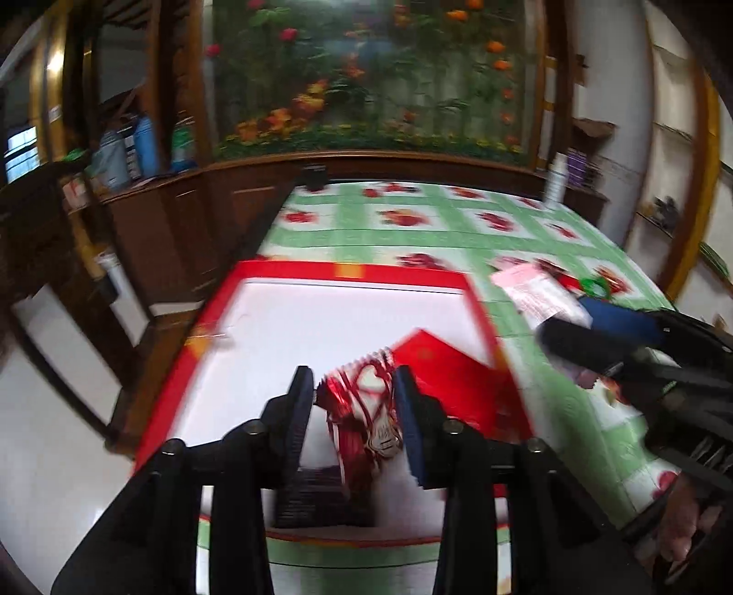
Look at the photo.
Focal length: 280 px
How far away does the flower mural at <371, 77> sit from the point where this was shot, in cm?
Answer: 102.0 cm
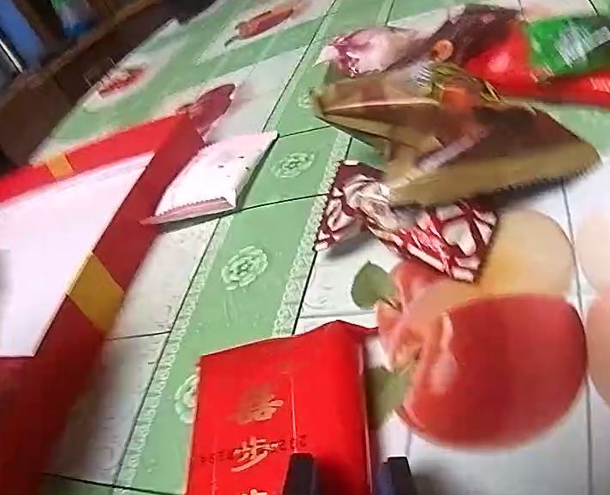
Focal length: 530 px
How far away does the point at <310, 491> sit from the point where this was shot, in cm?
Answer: 9.6 cm
